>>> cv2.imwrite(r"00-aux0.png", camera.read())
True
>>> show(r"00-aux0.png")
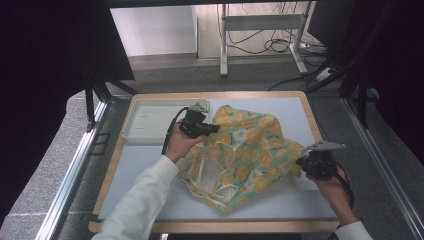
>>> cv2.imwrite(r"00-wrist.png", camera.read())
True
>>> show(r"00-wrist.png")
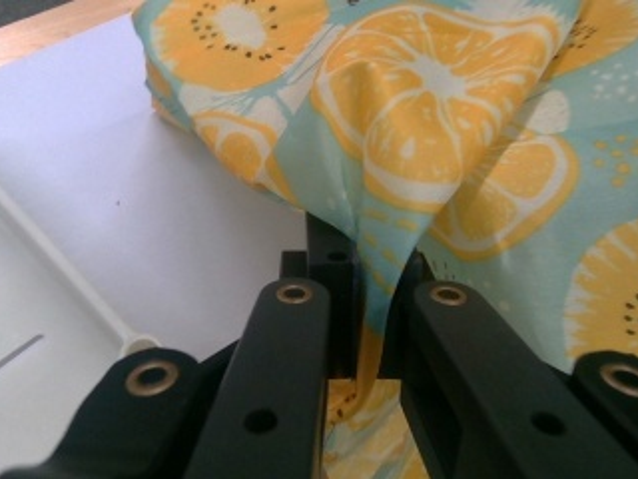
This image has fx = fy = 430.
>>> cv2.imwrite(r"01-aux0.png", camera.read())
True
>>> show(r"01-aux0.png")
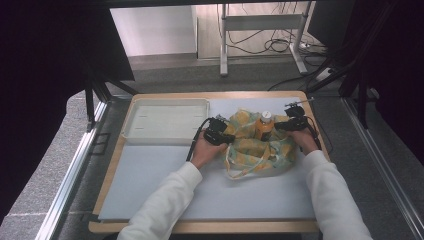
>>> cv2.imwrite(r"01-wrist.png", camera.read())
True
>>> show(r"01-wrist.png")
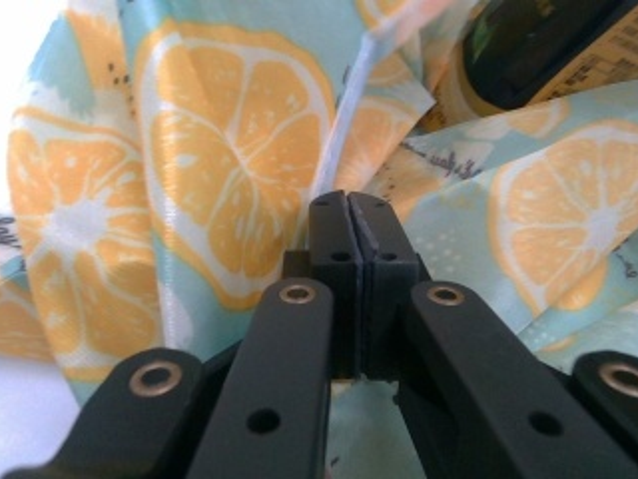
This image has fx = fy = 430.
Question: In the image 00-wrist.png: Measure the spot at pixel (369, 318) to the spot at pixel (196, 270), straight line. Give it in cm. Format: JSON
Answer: {"value_cm": 15.0}

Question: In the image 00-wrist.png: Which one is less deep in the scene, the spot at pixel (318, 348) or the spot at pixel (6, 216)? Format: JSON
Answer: {"value": "spot at pixel (318, 348)"}

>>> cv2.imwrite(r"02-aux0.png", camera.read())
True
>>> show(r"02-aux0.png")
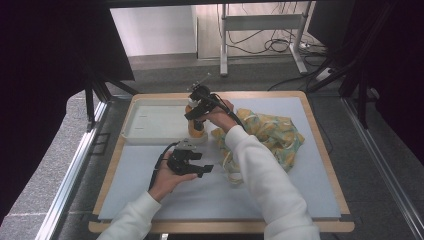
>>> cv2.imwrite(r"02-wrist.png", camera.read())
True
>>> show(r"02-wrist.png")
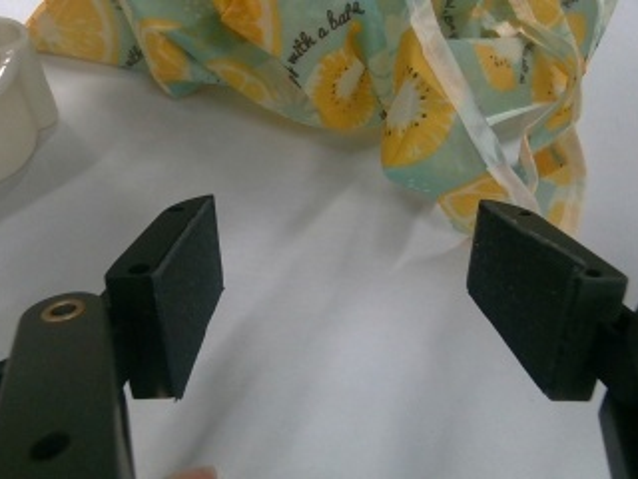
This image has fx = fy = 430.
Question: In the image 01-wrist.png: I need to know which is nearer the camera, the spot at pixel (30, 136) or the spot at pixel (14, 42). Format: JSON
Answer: {"value": "spot at pixel (30, 136)"}

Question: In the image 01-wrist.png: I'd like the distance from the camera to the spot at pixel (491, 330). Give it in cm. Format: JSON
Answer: {"value_cm": 6.6}

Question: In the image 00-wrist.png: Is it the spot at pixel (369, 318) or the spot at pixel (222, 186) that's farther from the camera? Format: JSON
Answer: {"value": "spot at pixel (222, 186)"}

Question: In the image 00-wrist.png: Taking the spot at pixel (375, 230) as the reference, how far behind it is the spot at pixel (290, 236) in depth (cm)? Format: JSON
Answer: {"value_cm": 15.4}

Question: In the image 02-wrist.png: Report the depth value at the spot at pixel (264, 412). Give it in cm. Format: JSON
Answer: {"value_cm": 13.7}

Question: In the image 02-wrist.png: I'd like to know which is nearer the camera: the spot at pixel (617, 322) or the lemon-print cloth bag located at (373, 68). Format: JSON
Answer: {"value": "spot at pixel (617, 322)"}

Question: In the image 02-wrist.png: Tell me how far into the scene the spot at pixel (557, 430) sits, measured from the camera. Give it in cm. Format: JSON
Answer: {"value_cm": 15.6}

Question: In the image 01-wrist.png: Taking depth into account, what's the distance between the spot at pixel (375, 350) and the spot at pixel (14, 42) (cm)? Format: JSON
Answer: {"value_cm": 15.6}

